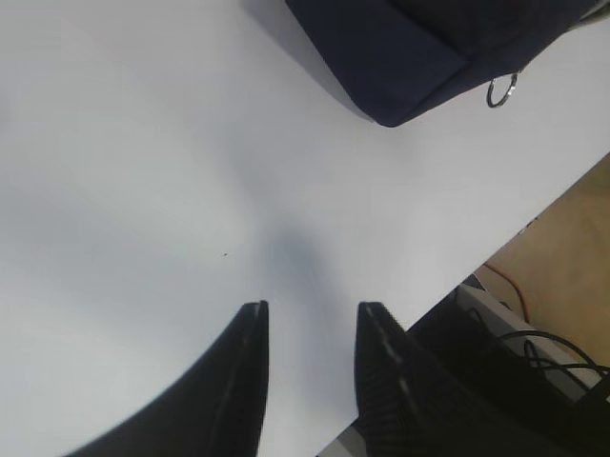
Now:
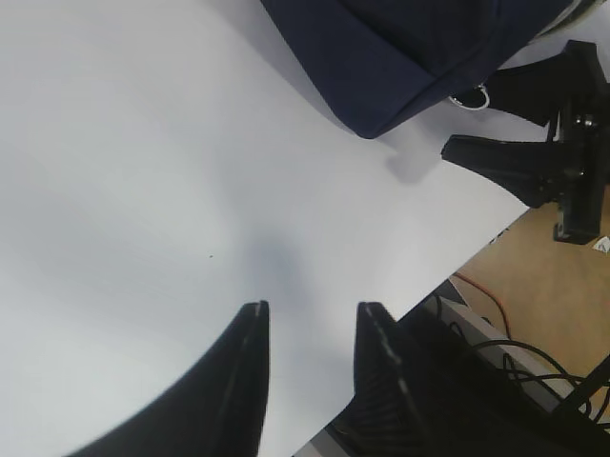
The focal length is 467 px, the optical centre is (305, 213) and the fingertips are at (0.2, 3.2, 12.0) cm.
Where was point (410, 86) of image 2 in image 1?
[439, 70]
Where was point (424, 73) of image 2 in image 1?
[455, 57]
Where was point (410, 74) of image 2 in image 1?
[441, 62]
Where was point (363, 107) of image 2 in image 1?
[386, 96]
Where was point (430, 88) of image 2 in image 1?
[461, 73]
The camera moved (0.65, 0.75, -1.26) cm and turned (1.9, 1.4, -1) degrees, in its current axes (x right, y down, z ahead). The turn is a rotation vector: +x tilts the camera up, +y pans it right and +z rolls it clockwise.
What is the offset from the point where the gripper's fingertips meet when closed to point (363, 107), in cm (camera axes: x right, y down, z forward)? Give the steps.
In image 1: (386, 96)
Lens distortion: small, but the point shifts too little to triangulate reliably
Depth by eye ~ 33.0 cm
Right of the camera = (x - centre x) * depth / focal length = (363 - 305) * 33.0 / 467 = 4.1 cm
Down from the camera = (y - centre y) * depth / focal length = (107 - 213) * 33.0 / 467 = -7.5 cm
Offset = (right, down, depth) - fingertips = (4.1, -7.5, 33.0) - (0.2, 3.2, 12.0) = (3.9, -10.7, 21.0) cm
Would closing now pinch that exact spot? no
